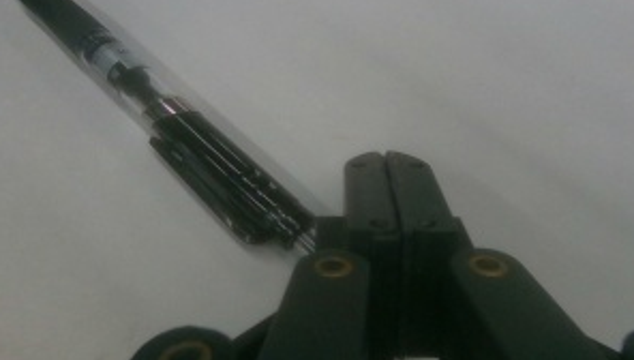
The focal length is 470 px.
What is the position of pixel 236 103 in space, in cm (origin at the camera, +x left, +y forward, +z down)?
(2.3, 13.6, -2.2)

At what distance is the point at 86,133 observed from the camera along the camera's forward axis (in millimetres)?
137

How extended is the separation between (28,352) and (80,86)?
75 mm

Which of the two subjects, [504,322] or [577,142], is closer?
[504,322]

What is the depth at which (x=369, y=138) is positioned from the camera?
12.7 cm

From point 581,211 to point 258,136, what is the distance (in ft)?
0.285

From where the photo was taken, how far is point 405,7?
14.2cm

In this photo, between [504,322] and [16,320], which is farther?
[16,320]

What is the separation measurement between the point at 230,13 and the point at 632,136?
123mm

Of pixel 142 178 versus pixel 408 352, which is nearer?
pixel 408 352

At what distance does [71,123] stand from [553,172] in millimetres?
136

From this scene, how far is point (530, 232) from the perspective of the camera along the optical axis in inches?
4.46

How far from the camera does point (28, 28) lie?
0.154 metres

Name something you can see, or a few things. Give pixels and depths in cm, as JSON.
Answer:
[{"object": "pen", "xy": [165, 110], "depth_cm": 12.9}]

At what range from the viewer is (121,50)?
0.141m

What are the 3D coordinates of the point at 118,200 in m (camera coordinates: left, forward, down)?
(0.053, 0.129, 0.005)

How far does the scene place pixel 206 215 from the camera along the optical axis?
124 mm

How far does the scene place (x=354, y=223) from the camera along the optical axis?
0.077 meters
